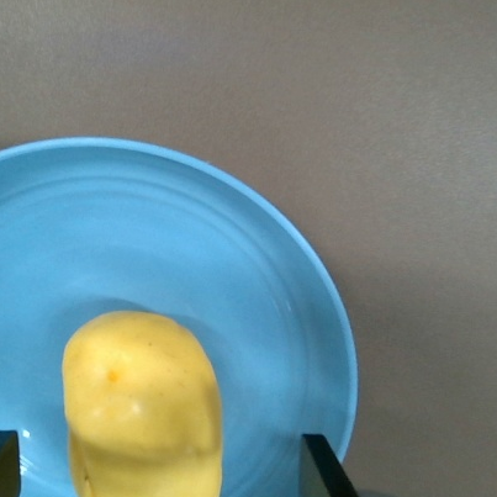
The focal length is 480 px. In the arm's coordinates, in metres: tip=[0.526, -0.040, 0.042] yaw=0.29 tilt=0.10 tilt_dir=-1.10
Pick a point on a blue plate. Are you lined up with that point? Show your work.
Blue plate: pixel (51, 234)
Spot straight below the gripper: (164, 444)
Gap right in the image ≈ -0.043 m
Gap up in the image ≈ 0.068 m
Image right, in the arm's axes = (cos(yaw), sin(yaw)) = (cos(0.29), sin(0.29)) = (0.958, 0.286)
Image up, in the arm's axes = (-sin(yaw), cos(yaw)) = (-0.286, 0.958)
Move = gap right × image right + gap up × image up = -0.043 × (0.958, 0.286) + 0.068 × (-0.286, 0.958) = (-0.061, 0.053) m
Target = tip + move = (0.526, -0.040) + (-0.061, 0.053) = (0.465, 0.013) m
Length of the move = √((-0.061)² + 0.053²) = 0.081 m
Lined up (within 0.02 m)? 0.081 ≥ 0.02, so no
